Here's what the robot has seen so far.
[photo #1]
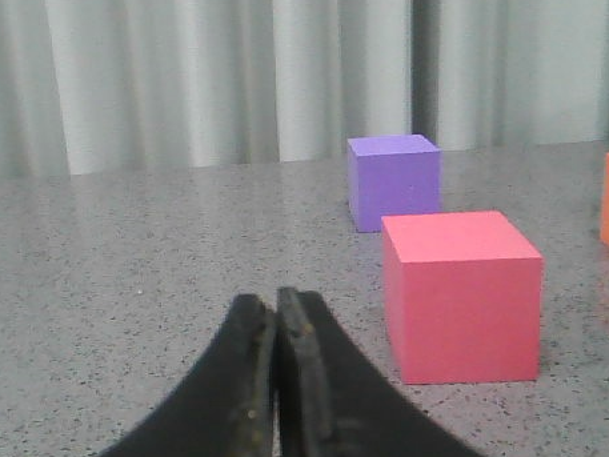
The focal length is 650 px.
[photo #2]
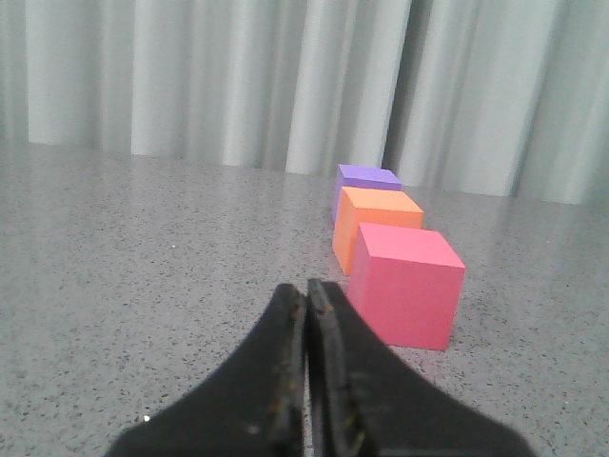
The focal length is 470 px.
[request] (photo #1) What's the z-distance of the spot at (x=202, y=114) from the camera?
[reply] 0.688 m
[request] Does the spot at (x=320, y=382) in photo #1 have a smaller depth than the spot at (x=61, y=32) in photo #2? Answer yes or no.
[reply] yes
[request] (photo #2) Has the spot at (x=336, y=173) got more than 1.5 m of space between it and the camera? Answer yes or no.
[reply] no
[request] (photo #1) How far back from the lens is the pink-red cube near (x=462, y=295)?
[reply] 0.289 m
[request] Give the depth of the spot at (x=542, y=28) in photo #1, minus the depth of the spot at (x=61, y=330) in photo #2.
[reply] 0.427 m
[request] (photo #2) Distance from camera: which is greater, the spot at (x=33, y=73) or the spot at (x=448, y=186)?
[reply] the spot at (x=448, y=186)
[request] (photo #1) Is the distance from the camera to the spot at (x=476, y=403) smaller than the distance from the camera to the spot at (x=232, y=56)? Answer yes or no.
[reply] yes
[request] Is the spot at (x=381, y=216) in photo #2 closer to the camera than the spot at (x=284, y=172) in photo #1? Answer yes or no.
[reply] yes
